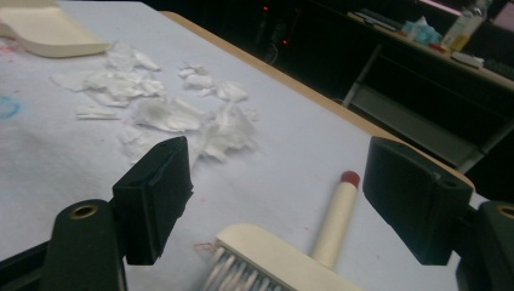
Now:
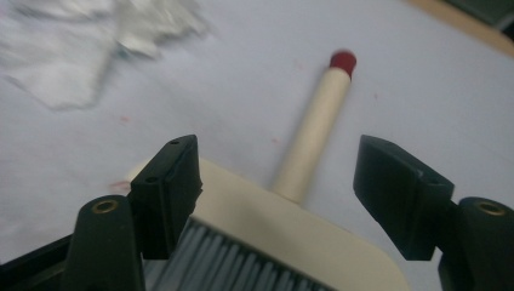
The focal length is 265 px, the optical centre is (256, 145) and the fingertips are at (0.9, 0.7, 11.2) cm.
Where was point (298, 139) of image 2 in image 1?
[326, 227]
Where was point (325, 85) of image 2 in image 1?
[341, 192]
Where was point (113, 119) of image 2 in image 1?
[196, 199]
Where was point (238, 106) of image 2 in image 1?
[279, 201]
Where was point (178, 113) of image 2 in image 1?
[239, 200]
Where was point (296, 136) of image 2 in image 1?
[323, 226]
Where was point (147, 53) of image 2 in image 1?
[219, 159]
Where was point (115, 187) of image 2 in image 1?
[197, 246]
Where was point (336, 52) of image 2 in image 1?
[345, 173]
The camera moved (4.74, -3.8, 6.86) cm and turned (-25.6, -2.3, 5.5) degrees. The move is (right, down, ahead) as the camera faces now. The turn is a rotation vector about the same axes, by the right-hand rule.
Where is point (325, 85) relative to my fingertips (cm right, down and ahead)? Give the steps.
In image 1: (341, 192)
Lens distortion: small
Corrected for the turn = (341, 192) rotated by (25.6, 2.3, -5.5) degrees = (354, 62)
Disparity in x = 354 − 325 = 29 px
Pixels from centre = 354 − 256 = 98 px
Depth = (focal length × move right − pixels from centre × move ahead) / disparity = (265 × 4.74 − 98 × 6.86) / 29 = (1256.1 − 672.28) / 29 = 583.82 / 29 = 20.1 cm
Right of the camera = (x − centre x) × depth / focal length = (325 − 256) × 20.1 / 265 = 5.2 cm
Down from the camera = (y − centre y) × depth / focal length = (85 − 145) × 20.1 / 265 = -4.6 cm
From the fingertips = (right, down, depth) − fingertips = (5.2, -4.6, 20.1) − (0.9, 0.7, 11.2) = (4.3, -5.3, 8.9) cm
If I closed now, would that point be between the fingertips? no
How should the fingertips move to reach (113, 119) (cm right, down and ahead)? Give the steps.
In image 1: (196, 199)
Lens distortion: small
Corrected for the turn = (196, 199) rotated by (25.6, 2.3, -5.5) degrees = (207, 84)
Disparity in x = 207 − 113 = 94 px
Pixels from centre = 207 − 256 = -49 px
Depth = (focal length × move right − pixels from centre × move ahead) / disparity = (265 × 4.74 − (-49) × 6.86) / 94 = (1256.1 − (-336.14)) / 94 = 1592.24 / 94 = 16.9 cm
Right of the camera = (x − centre x) × depth / focal length = (113 − 256) × 16.9 / 265 = -9.1 cm
Down from the camera = (y − centre y) × depth / focal length = (119 − 145) × 16.9 / 265 = -1.7 cm
From the fingertips = (right, down, depth) − fingertips = (-9.1, -1.7, 16.9) − (0.9, 0.7, 11.2) = (-10.0, -2.4, 5.7) cm
If I closed now, would that point be between the fingertips? no
